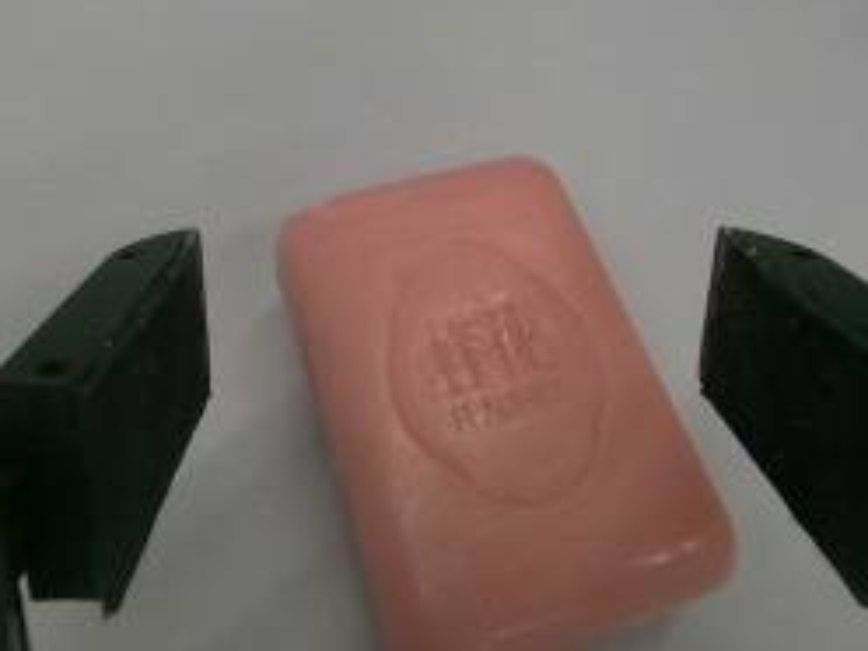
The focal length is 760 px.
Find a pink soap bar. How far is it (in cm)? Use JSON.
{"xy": [540, 523], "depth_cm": 10.7}
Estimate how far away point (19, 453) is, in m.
0.067
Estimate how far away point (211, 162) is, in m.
0.168
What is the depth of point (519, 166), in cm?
13.9
